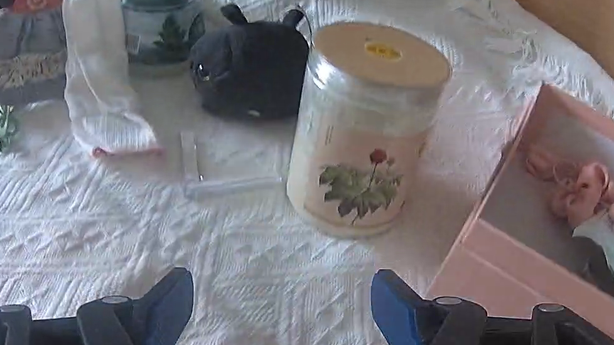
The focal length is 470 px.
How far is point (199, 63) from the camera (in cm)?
30.7
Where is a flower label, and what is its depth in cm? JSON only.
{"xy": [361, 181], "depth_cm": 23.3}
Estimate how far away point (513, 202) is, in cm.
29.8
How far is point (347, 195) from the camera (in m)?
0.241
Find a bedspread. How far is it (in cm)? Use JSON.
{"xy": [24, 246], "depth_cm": 22.2}
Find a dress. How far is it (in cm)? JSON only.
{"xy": [20, 39], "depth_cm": 30.9}
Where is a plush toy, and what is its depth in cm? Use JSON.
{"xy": [248, 64], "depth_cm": 29.4}
